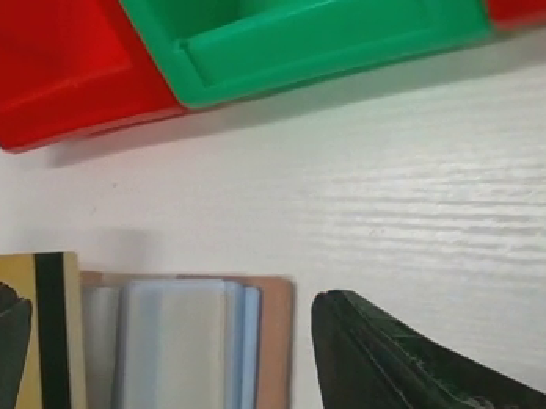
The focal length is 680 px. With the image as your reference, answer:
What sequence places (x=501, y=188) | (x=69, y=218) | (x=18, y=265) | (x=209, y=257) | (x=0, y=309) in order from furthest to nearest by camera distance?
(x=69, y=218), (x=209, y=257), (x=18, y=265), (x=501, y=188), (x=0, y=309)

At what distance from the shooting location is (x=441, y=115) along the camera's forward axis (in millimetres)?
257

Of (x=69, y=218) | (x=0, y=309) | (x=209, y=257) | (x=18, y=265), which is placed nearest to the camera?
(x=0, y=309)

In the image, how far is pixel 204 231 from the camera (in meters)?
0.304

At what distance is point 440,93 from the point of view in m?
0.259

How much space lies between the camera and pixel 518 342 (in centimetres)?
23.2

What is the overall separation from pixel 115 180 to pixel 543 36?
199 mm

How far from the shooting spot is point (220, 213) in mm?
300

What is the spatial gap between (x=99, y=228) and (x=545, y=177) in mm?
205

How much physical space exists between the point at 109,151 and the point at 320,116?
0.120m

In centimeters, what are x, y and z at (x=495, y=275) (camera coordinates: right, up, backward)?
(7.3, -2.4, -23.9)

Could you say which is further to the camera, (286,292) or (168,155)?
(168,155)

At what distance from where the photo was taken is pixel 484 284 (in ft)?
0.787

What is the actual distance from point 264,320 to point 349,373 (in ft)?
0.515

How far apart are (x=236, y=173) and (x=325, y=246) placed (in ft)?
0.181

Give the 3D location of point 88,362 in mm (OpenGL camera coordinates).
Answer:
(-90, -77, -319)

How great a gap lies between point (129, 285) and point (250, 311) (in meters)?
0.067

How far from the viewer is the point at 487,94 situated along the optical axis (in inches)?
9.84

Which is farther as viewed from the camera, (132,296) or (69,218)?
(69,218)

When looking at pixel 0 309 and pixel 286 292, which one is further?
pixel 286 292

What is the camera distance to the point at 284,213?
0.284 m

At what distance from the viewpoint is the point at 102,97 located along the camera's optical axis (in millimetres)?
296

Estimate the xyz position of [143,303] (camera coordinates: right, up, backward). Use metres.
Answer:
(-0.060, -0.046, -0.308)
